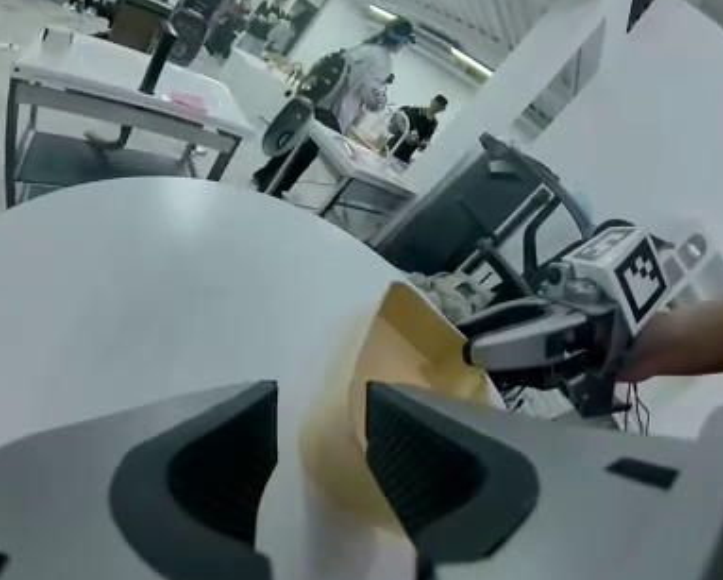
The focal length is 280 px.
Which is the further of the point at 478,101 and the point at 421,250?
the point at 478,101

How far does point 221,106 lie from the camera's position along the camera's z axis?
73.6cm

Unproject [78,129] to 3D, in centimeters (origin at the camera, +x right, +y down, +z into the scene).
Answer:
(-178.7, -97.5, 109.9)

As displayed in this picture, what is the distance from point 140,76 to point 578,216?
163.8 centimetres

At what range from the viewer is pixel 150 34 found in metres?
1.45

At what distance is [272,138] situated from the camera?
5.296 feet

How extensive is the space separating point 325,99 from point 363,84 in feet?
0.85

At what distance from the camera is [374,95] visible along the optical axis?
5.189ft

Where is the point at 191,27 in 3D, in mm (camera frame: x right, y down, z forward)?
(-1345, -2129, 1474)

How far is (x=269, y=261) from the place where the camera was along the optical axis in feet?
0.73

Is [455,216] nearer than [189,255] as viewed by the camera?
No

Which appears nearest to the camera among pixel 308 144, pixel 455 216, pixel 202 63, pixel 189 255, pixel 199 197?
pixel 189 255

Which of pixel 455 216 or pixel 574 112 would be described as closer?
pixel 455 216

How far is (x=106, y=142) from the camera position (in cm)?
67.9

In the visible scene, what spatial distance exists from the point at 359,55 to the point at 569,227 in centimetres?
150.2

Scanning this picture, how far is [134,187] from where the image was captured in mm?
158

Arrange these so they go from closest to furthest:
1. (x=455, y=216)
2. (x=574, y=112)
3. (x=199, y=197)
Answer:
1. (x=199, y=197)
2. (x=455, y=216)
3. (x=574, y=112)

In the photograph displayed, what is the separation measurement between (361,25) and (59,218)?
5.93m

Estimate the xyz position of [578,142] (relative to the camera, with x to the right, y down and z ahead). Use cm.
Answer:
(184.2, -114.0, 190.6)

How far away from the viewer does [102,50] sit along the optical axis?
1.472 ft

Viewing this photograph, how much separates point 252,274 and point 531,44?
2.15 meters

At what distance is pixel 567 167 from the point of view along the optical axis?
1.99 metres

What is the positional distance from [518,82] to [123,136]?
6.758ft
